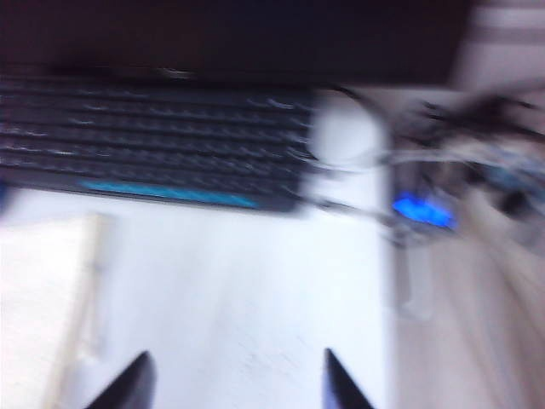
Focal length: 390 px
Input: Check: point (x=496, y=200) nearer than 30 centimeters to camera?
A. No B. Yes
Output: A
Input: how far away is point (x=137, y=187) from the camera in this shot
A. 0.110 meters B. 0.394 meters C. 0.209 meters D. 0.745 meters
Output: B
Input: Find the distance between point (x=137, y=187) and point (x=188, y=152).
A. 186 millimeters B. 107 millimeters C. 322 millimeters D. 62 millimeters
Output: D
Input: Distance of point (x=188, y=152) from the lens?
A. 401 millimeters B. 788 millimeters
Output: A
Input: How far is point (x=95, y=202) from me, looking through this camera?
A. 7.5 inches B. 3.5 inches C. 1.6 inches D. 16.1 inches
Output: D
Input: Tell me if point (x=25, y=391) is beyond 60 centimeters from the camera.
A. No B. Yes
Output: A
